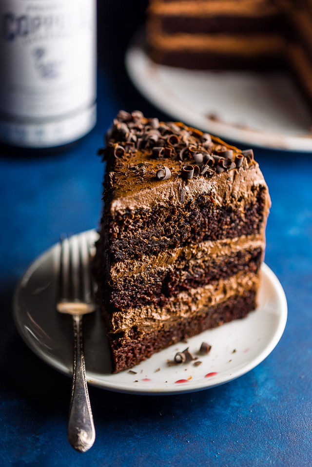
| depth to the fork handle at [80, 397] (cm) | 39.1 |
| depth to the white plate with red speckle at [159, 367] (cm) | 43.1 |
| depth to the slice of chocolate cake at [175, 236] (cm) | 42.3 |
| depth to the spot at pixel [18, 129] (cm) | 60.0 |
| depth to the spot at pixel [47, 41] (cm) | 55.7 |
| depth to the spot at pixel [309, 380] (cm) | 43.7 |
